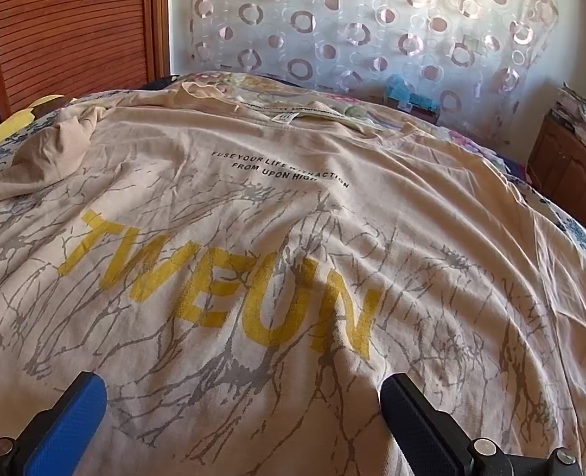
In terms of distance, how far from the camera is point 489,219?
0.850 ft

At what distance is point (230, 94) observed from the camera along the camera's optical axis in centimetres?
118.2

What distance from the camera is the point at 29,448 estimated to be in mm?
50

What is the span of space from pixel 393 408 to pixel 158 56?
1.433m

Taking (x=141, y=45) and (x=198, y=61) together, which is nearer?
(x=141, y=45)

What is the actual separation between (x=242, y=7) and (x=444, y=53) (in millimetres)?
1188

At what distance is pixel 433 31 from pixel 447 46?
0.118 metres

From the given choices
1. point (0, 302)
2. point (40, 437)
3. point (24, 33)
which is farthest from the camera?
point (24, 33)

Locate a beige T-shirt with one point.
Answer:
[246,264]

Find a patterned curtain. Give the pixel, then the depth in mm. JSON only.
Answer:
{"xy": [354, 8], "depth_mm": 1562}

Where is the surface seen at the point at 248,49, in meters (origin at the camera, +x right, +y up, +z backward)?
(-0.233, 1.184, -1.853)

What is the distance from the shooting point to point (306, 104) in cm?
120.9

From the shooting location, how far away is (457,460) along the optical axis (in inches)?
2.42

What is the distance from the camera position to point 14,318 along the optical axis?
0.145 metres

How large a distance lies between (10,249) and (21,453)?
199 millimetres

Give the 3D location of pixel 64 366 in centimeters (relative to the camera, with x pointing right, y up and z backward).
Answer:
(-11.7, -6.4, -13.5)

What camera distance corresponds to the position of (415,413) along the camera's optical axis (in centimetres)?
8.4

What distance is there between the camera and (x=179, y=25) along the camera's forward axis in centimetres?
180.9

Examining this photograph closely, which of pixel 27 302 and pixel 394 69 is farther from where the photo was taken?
pixel 394 69
